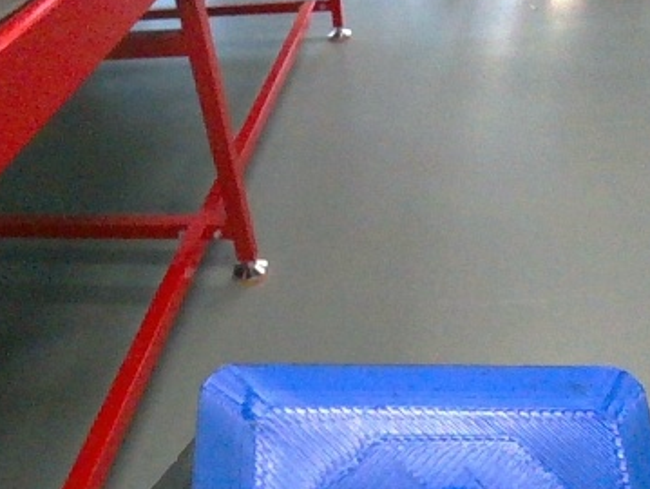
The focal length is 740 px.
Q: What depth does the camera see the surface at column 292, row 433 at? A rough figure will do.
A: The surface at column 292, row 433 has a depth from the camera of 0.07 m.
Q: What's the depth to the surface at column 458, row 486? A rough figure will do.
A: In camera coordinates, the surface at column 458, row 486 has a depth of 0.06 m.
Q: What's nearer the camera in this picture, the surface at column 363, row 415 or the surface at column 47, row 69?
A: Depth-wise, of the surface at column 363, row 415 and the surface at column 47, row 69, the nearer is the surface at column 363, row 415.
Q: What's the camera's distance to the surface at column 384, row 404? A rough figure will do.
A: The estimated depth of the surface at column 384, row 404 from the camera is 0.07 m.
Q: please estimate depth for the surface at column 509, row 406
A rough figure will do.
A: The z-distance from the camera to the surface at column 509, row 406 is 0.07 m.
Q: Please report the distance between the lens and the surface at column 281, row 417. A rough figure will do.
A: The surface at column 281, row 417 has a depth from the camera of 0.07 m.
